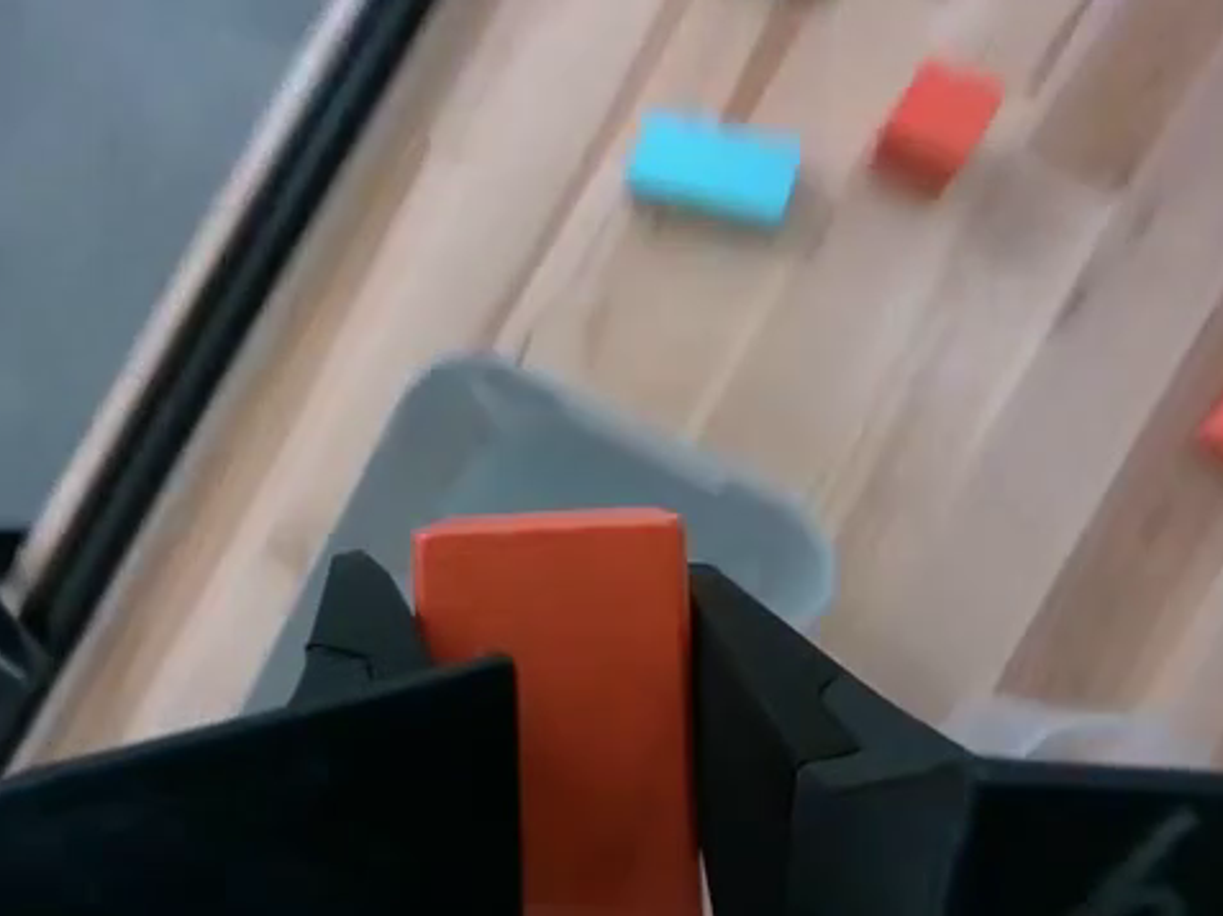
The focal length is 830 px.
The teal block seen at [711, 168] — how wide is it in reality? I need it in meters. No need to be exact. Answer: Roughly 0.03 m.
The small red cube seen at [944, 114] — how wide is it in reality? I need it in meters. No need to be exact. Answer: Roughly 0.03 m.
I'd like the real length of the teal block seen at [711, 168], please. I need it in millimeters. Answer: Somewhere around 60 mm.
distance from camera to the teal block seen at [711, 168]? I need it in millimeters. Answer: About 308 mm.
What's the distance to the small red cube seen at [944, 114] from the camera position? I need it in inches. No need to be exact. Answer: It's about 11 in away.
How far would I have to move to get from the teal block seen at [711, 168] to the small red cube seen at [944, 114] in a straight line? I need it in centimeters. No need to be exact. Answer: approx 8 cm
